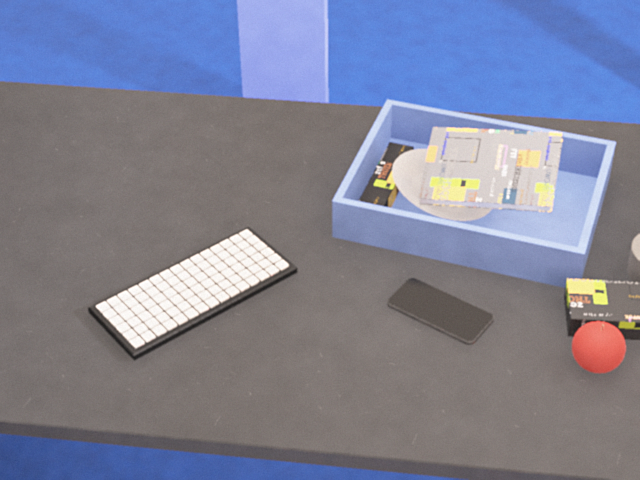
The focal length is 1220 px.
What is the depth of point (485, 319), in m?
1.827
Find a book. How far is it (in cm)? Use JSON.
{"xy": [491, 169], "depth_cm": 196.7}
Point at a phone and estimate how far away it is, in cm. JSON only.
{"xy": [440, 311], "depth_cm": 184.1}
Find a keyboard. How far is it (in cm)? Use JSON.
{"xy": [191, 292], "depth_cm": 186.6}
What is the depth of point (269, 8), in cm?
323.8
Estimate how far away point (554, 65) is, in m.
3.759
